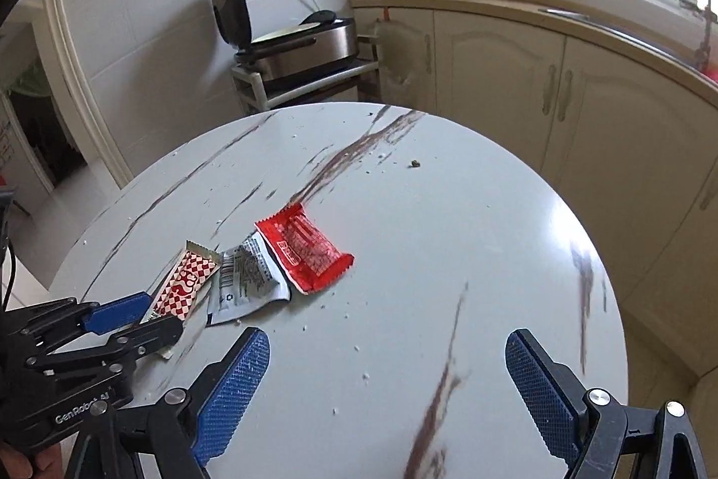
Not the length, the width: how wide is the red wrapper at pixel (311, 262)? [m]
0.034 m
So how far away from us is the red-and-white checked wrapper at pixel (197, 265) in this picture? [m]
0.193 m
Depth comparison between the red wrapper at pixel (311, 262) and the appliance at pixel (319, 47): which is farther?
the appliance
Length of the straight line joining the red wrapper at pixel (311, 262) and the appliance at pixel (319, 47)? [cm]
79.5 cm
